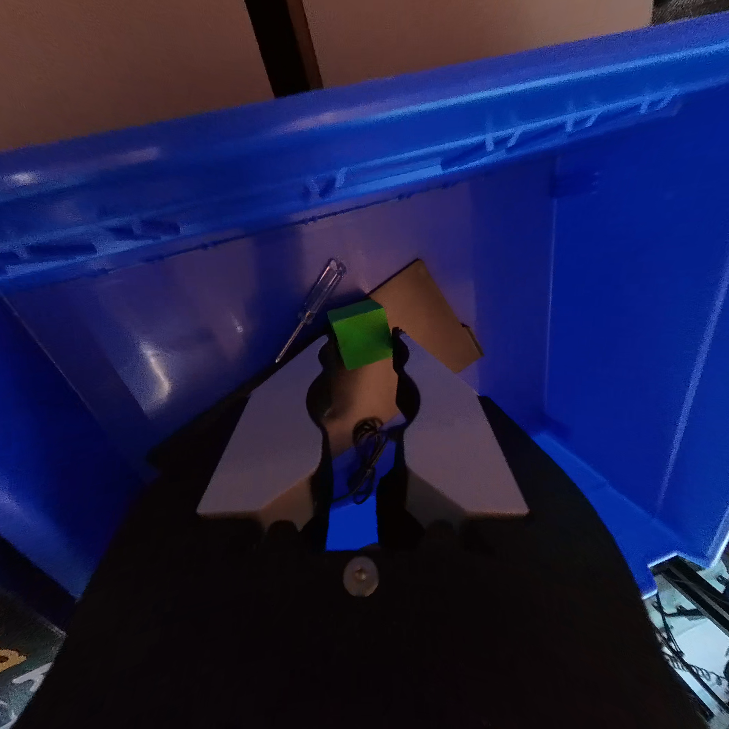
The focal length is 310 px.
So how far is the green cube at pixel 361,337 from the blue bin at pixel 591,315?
0.128 metres
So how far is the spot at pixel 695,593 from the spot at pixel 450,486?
3.056 metres
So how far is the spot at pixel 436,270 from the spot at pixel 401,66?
0.087 metres
